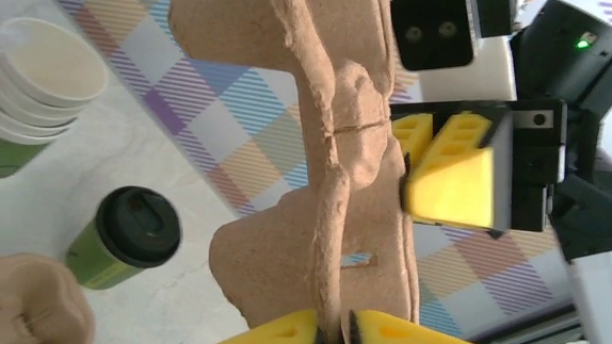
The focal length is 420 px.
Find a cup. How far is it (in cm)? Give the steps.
Pixel: (133, 234)
Opposite edges: (102, 200), (138, 271)
Span in pixels = sqrt((138 - 102)^2 + (271 - 200)^2) = 80 px
Physical span ≈ 7.7 cm
Distance from the camera = focal length * physical span / span in pixels = 420 * 7.7 / 80 = 40.4 cm
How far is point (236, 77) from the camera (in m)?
0.692
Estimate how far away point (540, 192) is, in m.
0.212
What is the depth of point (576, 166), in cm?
27.9
